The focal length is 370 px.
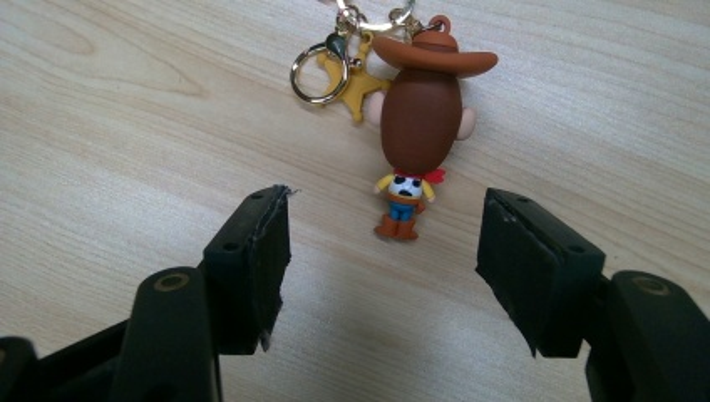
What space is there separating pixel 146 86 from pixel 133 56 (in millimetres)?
13

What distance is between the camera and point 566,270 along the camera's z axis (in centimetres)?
6.9

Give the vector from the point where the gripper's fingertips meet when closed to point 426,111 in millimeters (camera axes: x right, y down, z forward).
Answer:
(14, -35, 3)

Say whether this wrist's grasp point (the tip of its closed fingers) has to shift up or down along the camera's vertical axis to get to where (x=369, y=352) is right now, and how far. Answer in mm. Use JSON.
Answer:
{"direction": "down", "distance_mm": 54}

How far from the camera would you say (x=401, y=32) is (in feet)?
0.45

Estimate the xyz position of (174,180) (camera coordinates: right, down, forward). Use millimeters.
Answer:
(-72, -8, 146)

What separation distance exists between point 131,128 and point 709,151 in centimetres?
22.3

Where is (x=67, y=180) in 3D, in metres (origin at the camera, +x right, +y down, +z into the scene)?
(-0.118, -0.008, 0.148)

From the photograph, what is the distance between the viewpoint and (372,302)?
144mm

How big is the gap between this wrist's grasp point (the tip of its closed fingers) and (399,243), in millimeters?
33

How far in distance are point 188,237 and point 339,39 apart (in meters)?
0.10

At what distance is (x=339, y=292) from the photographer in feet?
0.48

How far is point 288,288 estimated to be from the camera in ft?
0.48

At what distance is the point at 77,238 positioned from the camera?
0.490 ft

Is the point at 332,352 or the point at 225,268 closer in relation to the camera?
the point at 225,268

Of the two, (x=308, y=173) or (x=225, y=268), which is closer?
(x=225, y=268)

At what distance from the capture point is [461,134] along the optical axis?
12.4 centimetres

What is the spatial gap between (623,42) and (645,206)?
62mm

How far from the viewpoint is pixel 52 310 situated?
151 mm

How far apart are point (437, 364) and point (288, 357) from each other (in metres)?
0.06

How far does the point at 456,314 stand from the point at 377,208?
0.170 feet

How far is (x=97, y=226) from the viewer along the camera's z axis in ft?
0.49

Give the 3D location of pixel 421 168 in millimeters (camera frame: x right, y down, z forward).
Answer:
(23, -11, 123)

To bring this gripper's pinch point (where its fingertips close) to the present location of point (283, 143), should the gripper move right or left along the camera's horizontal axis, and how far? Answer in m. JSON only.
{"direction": "left", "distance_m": 0.037}
